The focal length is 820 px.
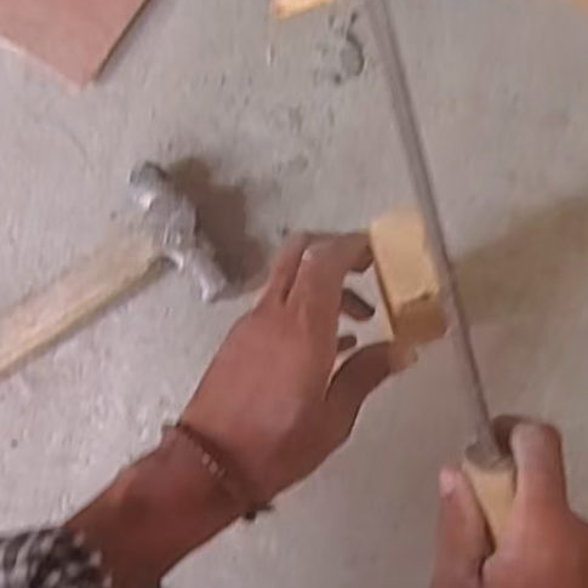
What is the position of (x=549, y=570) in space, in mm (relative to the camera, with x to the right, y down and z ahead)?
(107, 116, 332)

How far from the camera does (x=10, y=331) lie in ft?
1.692

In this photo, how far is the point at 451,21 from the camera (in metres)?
0.528

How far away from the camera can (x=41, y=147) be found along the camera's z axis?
21.43 inches

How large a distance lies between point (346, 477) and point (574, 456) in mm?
141

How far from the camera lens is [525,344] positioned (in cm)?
50.2

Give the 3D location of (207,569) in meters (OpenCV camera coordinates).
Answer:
(-0.052, 0.172, 0.503)

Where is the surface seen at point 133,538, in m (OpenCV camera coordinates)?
(-0.066, 0.103, 0.340)

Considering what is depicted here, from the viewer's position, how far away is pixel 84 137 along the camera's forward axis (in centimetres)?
54.1

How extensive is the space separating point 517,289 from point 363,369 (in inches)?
6.25

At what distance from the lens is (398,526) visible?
1.617 ft

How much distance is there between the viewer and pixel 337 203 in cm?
52.1

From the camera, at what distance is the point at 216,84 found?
1.770 feet

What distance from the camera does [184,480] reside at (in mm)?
356
